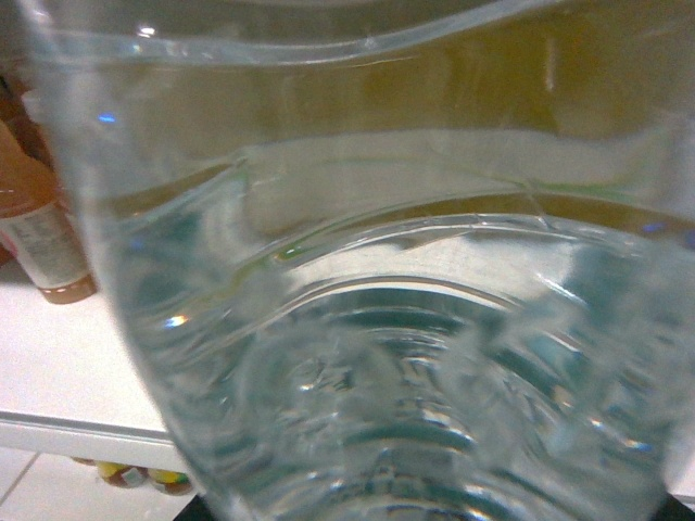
**Question:** What depth would a depth sensor at the camera report for the white label at pixel (39, 233)?
**Answer:** Roughly 38.9 cm

**Question:** Depth of the point at (90, 493) from the viewer?
**Answer:** Roughly 60.0 cm

**Question:** Judge whether the point at (91, 496) lies more than 30 cm away from the camera. Return a boolean.
**Answer:** True

**Question:** Can you see whether the point at (100, 405) or the point at (150, 496) is farther from the camera?
**Answer:** The point at (150, 496)

**Question:** Give the 3D distance separating the point at (64, 413) and the white label at pixel (39, 233).
**Answer:** Roughly 16.2 cm

